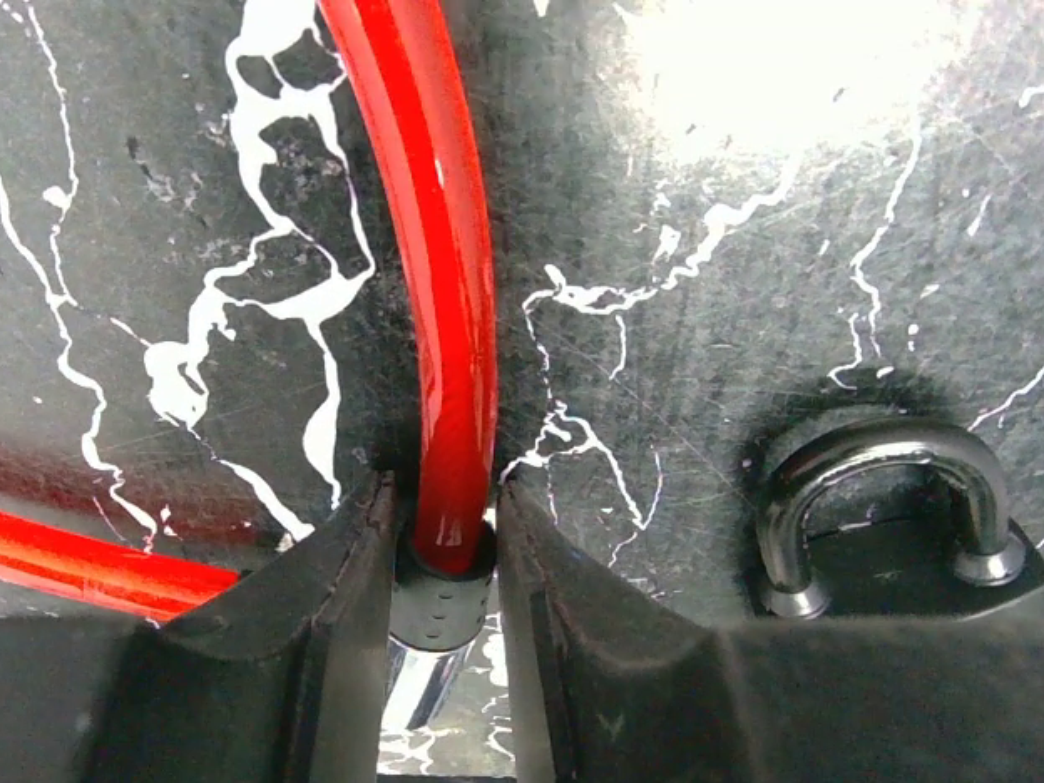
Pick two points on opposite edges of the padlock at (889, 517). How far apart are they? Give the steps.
Physical size ≈ 4.3 cm
Edge pixels: (757, 517), (1009, 517)
Apparent size = 1009 - 757 = 252 px
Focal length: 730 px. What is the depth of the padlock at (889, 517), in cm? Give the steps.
Distance from the camera = focal length × physical size / apparent size = 730 × 4.3 / 252 = 12.5 cm
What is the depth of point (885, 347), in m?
0.120
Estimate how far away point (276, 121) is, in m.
0.098
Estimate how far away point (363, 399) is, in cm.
13.3
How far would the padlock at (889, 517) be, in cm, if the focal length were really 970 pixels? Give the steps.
Distance from the camera = focal length × physical size / apparent size = 970 × 4.3 / 252 = 16.6 cm
